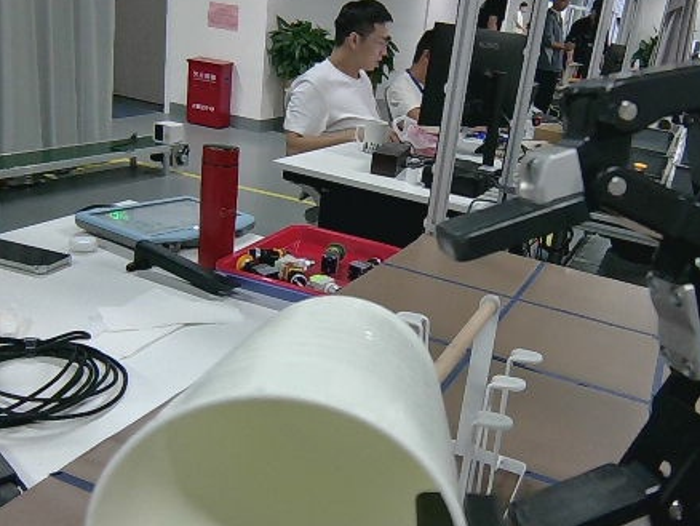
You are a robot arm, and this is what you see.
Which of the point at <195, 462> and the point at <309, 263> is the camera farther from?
The point at <309, 263>.
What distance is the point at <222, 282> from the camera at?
1.25 m.
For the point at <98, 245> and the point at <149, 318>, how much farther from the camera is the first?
0.26 m.
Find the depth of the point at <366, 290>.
1.15 m.
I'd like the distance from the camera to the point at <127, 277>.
1.28 m.
